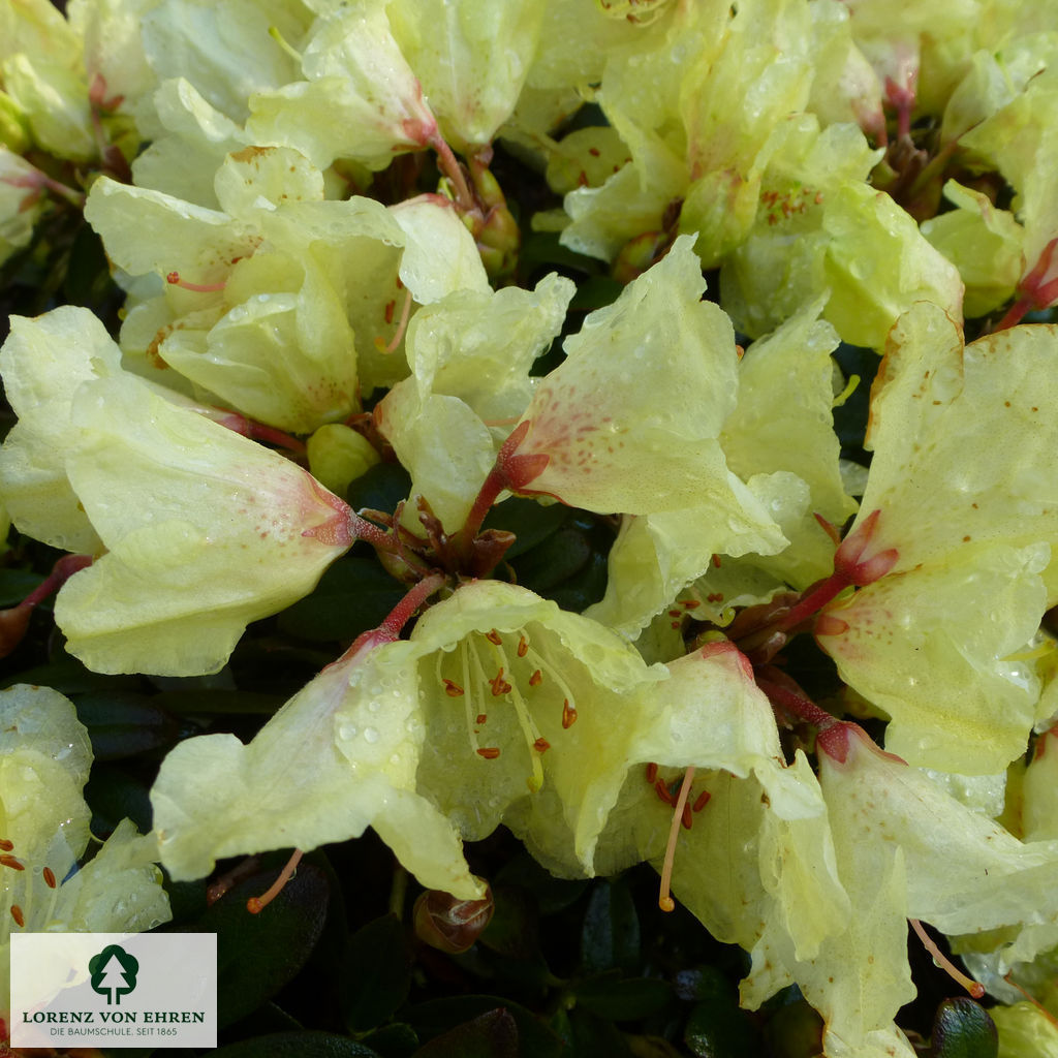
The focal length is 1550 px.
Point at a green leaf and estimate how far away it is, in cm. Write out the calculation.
Position in the image: (265, 939)
Edges: (220, 1026), (305, 864)
Size in pixels = sqrt((305 - 220)^2 + (1026 - 864)^2) = 183 px
True size: about 1.6 cm
Distance = focal length * true size / size in pixels = 1550 * 1.6 / 183 = 13.6 cm
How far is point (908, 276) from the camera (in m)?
0.150
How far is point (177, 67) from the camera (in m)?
0.163
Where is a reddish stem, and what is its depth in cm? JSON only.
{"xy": [453, 173], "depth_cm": 15.8}
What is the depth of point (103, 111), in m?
0.183
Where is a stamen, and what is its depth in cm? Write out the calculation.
Position in the image: (672, 843)
Edges: (662, 910), (688, 768)
Size in pixels = sqrt((688 - 662)^2 + (910 - 768)^2) = 144 px
True size: about 1.2 cm
Distance = focal length * true size / size in pixels = 1550 * 1.2 / 144 = 12.9 cm
